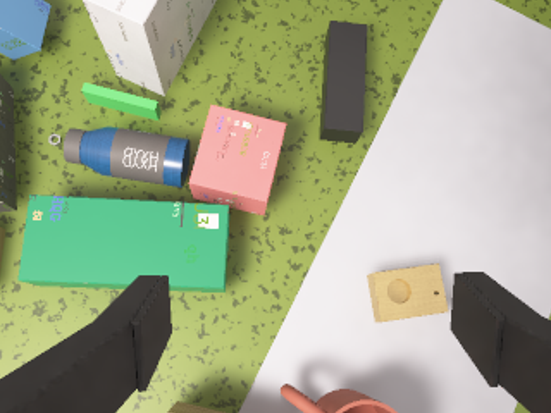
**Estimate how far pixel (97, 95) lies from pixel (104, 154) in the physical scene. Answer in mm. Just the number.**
64

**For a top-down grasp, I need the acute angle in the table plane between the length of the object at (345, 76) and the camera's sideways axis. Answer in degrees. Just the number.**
86

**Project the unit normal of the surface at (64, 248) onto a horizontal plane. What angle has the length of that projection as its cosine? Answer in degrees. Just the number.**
90

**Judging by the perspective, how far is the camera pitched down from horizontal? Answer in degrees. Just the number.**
76

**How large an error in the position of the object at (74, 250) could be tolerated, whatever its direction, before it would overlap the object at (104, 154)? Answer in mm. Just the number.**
20

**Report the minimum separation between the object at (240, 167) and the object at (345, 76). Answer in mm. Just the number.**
36

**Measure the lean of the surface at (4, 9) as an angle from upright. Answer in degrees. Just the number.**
39

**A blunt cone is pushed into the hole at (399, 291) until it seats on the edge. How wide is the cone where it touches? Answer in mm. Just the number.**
21

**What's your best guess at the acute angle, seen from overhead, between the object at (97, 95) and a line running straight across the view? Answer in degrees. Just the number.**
14

